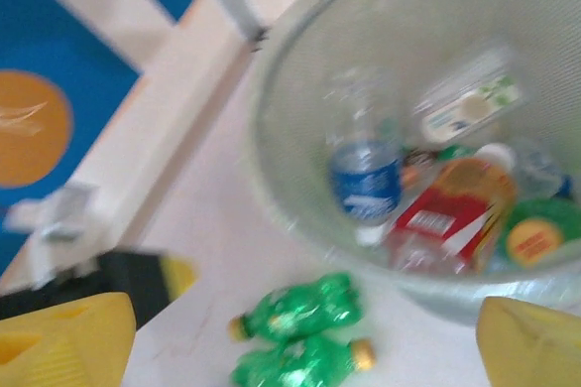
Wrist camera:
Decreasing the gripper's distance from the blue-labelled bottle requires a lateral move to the right.
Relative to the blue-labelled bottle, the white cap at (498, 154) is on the right in the image.
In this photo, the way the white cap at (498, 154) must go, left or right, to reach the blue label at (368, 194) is left.
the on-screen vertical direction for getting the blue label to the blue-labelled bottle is up
